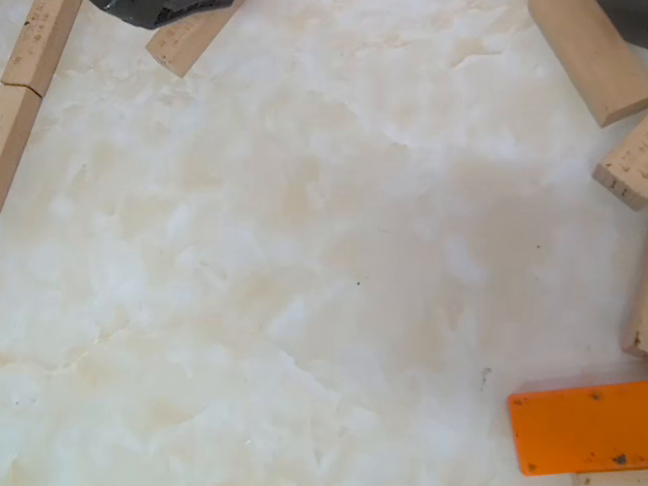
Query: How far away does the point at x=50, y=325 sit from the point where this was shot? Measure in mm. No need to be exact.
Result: 307
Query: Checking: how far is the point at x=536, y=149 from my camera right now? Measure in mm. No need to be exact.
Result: 282
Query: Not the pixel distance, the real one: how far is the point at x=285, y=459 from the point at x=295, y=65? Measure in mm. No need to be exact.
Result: 198
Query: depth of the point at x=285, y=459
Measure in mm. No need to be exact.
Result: 263
